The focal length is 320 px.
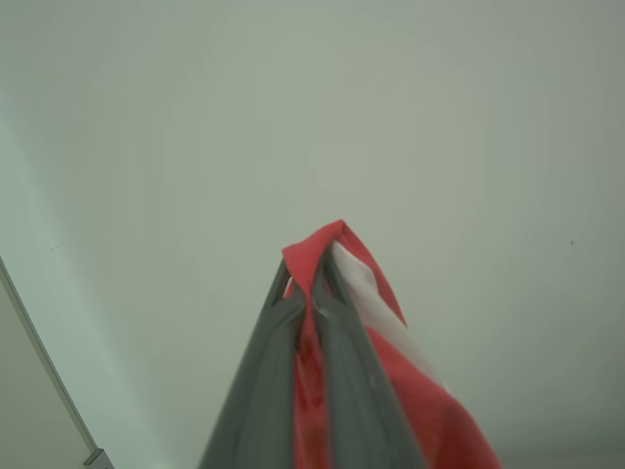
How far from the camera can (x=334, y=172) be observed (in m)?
0.531

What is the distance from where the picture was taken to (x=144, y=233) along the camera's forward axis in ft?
2.041

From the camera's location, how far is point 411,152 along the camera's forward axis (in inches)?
19.88

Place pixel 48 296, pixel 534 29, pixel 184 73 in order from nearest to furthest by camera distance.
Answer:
pixel 534 29, pixel 184 73, pixel 48 296

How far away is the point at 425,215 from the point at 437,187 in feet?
0.155

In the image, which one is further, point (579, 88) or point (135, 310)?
point (135, 310)

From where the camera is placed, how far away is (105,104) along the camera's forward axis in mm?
579

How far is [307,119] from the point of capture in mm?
521

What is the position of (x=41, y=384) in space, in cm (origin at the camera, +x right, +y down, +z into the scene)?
(-56.0, 31.1, 58.1)

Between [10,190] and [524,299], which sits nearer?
[524,299]

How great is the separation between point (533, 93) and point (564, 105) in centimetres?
4.6

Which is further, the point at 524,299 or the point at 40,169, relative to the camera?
the point at 40,169

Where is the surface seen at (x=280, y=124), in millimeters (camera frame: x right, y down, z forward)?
(-54, -187, 531)

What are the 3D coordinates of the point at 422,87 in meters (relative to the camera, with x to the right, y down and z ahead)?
(0.164, -0.220, 0.481)

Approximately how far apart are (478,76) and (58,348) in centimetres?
99.5

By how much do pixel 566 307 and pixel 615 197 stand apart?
0.175 metres

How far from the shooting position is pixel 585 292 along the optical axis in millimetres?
480

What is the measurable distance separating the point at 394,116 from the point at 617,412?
1.963ft

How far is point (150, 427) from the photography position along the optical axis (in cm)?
72.3

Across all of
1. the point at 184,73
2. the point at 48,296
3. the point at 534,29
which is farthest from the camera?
the point at 48,296

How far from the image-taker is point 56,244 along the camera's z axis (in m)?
0.649

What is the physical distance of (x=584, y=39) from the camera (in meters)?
0.428

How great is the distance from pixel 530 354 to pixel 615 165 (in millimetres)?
309
